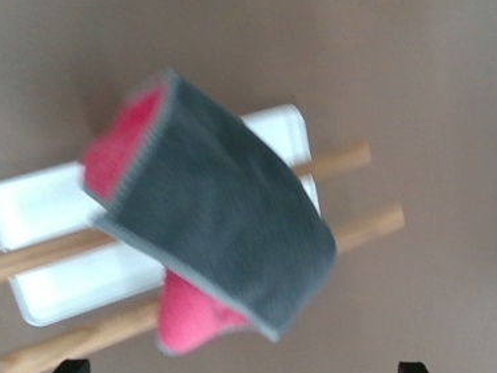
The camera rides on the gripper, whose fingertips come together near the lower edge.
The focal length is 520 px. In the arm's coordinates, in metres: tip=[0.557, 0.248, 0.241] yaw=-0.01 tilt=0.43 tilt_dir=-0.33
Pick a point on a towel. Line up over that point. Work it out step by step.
Towel: pixel (190, 187)
Going straight down, the gripper lands at: (186, 275)
Error right in the picture: about 0.006 m
Error up in the picture: about 0.040 m
Picture right, in the arm's axes = (cos(yaw), sin(yaw)) = (cos(-0.01), sin(-0.01)) = (1.000, -0.010)
Picture up, in the arm's axes = (-sin(yaw), cos(yaw)) = (0.010, 1.000)
Move = error right * picture right + error up * picture up = 0.006 * (1.000, -0.010) + 0.040 * (0.010, 1.000) = (0.006, 0.040) m
Goal = tip + move = (0.557, 0.248) + (0.006, 0.040) = (0.563, 0.288) m
Distance to move = sqrt(0.006^2 + 0.040^2) = 0.040 m
Lined up to begin with (within 0.02 m)? 0.040 >= 0.02, so no
